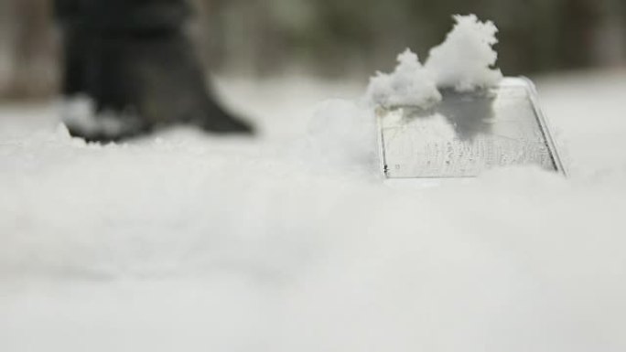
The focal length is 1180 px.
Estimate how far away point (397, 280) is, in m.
0.400
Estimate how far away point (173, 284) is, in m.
0.404
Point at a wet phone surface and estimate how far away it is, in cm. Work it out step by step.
Location: (467, 134)
Edges: (381, 144), (545, 125)
Apparent size = sqrt((545 - 381)^2 + (144 - 125)^2) = 165 px
Physical size ≈ 6.9 cm
Distance = focal length * physical size / apparent size = 1180 * 6.9 / 165 = 49.3 cm
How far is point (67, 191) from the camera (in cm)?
42.2
